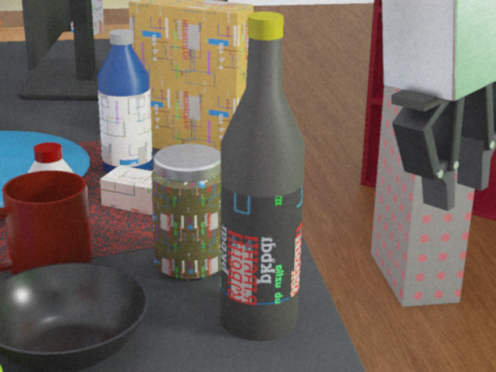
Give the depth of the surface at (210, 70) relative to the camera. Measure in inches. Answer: roughly 46.5 in
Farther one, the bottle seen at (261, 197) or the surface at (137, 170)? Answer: the surface at (137, 170)
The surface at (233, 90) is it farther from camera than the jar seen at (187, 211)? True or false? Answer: true
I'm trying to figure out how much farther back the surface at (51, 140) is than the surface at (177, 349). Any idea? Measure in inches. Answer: roughly 16.7 in
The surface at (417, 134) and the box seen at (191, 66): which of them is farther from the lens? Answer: the box seen at (191, 66)
